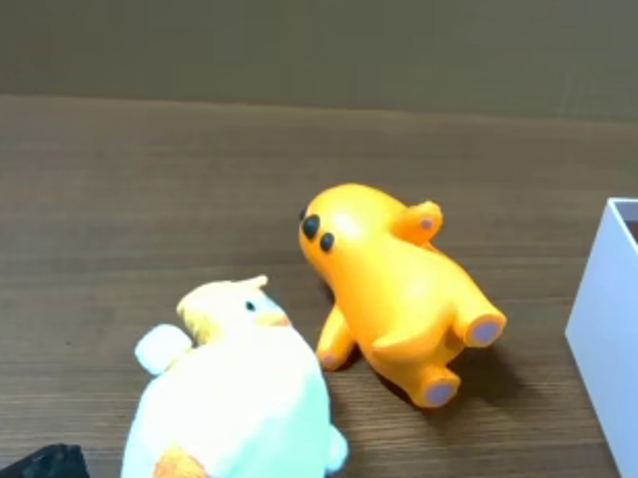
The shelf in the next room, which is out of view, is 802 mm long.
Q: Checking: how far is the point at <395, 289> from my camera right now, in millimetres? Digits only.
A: 315
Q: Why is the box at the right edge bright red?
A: It isn't red; it's a pale white or light lavender.
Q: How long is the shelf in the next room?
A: 802 mm
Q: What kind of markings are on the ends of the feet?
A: They have rounded pale purple patches, like paw pads.
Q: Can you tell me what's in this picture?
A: Two soft-looking toys, an orange animal and a pale bird-like one, lie on a brown wood-look surface with part of a pale box at the right edge.
